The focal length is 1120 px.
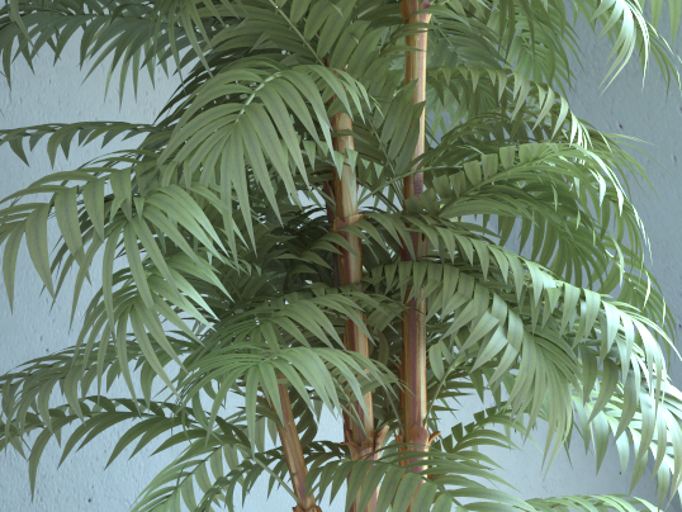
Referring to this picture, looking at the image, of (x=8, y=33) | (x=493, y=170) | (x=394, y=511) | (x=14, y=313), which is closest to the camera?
(x=394, y=511)

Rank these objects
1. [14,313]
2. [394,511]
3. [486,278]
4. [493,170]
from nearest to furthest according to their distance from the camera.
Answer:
[394,511]
[486,278]
[493,170]
[14,313]

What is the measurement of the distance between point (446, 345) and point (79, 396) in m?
1.18

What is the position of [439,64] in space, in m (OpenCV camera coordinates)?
(0.14, -0.26, 1.55)

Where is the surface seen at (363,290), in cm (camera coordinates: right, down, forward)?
(2, 4, 121)

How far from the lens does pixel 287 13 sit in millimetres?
1219

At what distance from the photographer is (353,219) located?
4.05 feet

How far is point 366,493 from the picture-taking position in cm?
107

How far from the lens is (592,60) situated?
7.23 feet

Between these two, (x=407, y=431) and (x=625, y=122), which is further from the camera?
(x=625, y=122)

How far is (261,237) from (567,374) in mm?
392

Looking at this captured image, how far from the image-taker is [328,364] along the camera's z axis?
1.13 metres

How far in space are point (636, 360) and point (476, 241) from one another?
20 cm

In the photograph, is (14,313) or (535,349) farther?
(14,313)

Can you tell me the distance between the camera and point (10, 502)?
2105mm

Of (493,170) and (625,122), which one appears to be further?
(625,122)

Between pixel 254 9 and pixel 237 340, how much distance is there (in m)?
0.35

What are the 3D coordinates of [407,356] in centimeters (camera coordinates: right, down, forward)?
(8, 11, 127)

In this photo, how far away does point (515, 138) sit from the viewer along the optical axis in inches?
58.0

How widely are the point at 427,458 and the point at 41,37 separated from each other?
0.70 meters

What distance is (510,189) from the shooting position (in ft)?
4.13

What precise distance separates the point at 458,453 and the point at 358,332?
21 cm

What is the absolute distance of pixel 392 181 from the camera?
127 cm
